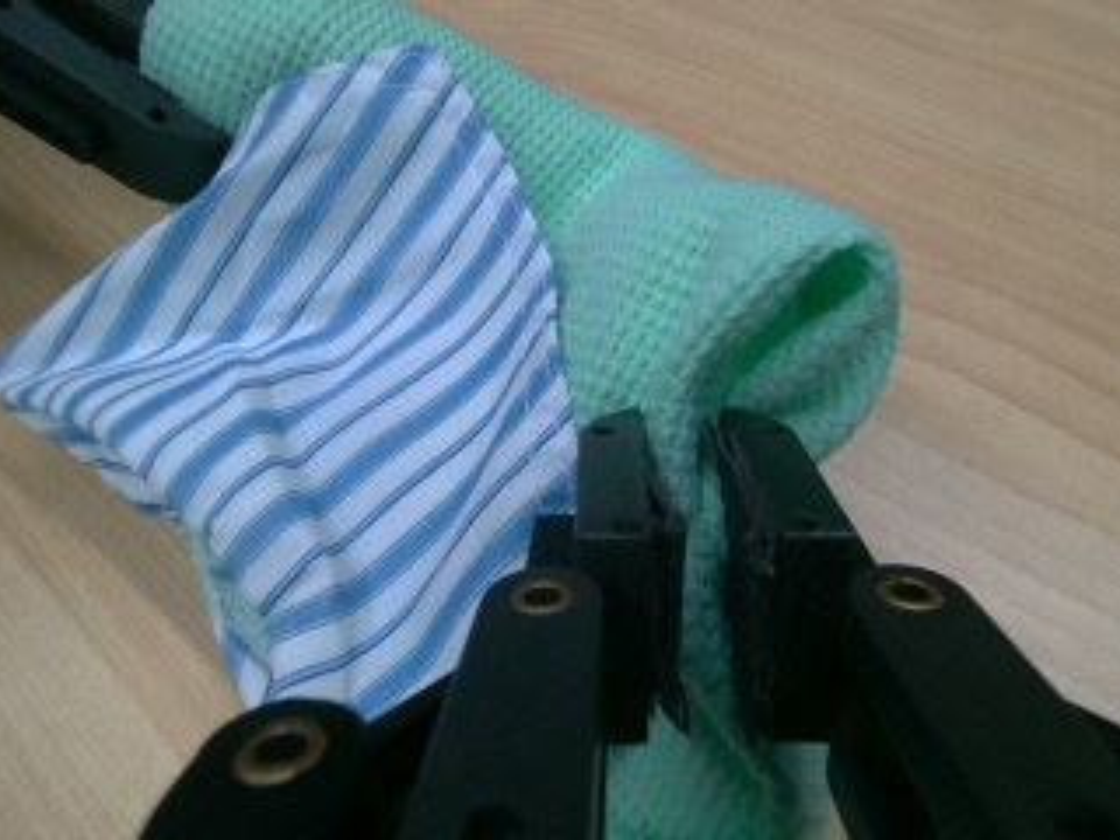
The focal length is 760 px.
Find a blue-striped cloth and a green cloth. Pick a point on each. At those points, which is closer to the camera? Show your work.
Blue-striped cloth: pixel (292, 369), depth ~ 13.3 cm
Green cloth: pixel (726, 278), depth ~ 9.2 cm
Comparison: 9.2 < 13.3
Closer: green cloth
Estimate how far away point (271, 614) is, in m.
0.097
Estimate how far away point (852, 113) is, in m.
0.207
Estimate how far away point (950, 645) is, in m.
0.061
